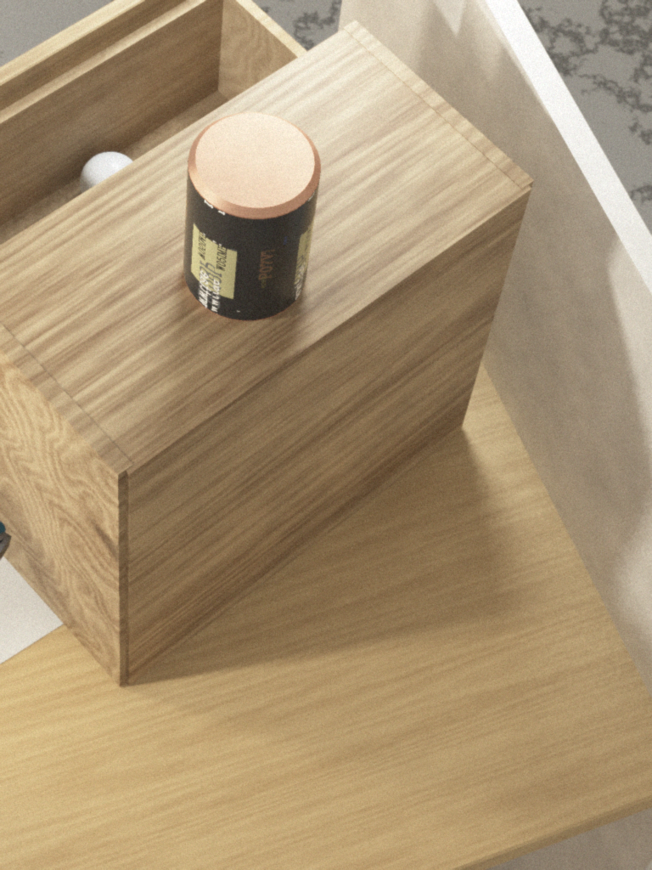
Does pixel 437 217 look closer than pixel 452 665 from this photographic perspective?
Yes

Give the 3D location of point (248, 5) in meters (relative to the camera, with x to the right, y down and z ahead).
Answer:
(-0.053, -0.293, 1.329)

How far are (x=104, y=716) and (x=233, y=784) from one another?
10.2 centimetres

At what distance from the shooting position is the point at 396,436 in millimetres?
1381

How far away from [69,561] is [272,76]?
0.341 metres

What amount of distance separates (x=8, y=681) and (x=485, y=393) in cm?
42.8

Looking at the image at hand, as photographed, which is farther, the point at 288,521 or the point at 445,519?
the point at 445,519

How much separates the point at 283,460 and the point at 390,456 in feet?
0.546

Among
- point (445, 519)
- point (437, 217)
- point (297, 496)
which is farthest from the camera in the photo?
point (445, 519)

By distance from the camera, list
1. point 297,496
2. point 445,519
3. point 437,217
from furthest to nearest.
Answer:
1. point 445,519
2. point 297,496
3. point 437,217

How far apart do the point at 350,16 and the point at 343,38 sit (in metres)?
0.318

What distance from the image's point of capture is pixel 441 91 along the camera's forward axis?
1.437 m

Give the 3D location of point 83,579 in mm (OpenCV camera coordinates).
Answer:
(-158, 95, 1271)

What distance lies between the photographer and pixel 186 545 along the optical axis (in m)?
1.240

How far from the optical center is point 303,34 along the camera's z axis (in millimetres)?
2500

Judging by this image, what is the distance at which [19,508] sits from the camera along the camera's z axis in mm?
1292

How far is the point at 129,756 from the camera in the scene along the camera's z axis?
1332 mm

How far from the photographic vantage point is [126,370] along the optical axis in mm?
1129

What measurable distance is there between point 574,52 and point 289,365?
1492 mm

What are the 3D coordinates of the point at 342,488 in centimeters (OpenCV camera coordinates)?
(1.2, 3.8, 137.9)

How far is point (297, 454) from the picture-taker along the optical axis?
1.265 metres

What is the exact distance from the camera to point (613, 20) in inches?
100.75

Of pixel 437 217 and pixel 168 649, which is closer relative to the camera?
pixel 437 217
